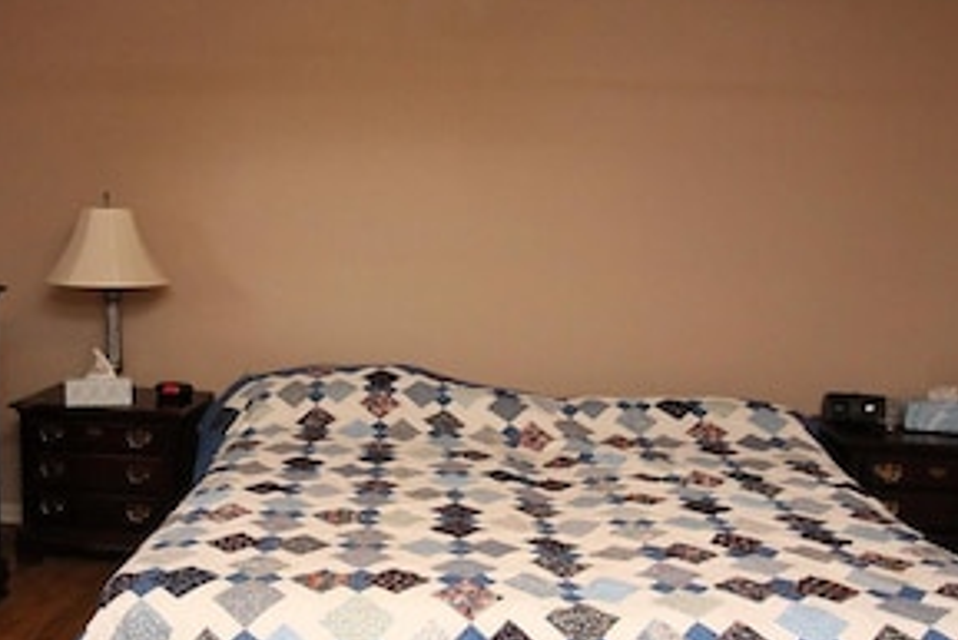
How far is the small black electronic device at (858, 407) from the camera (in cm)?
383.0
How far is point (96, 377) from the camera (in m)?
3.907
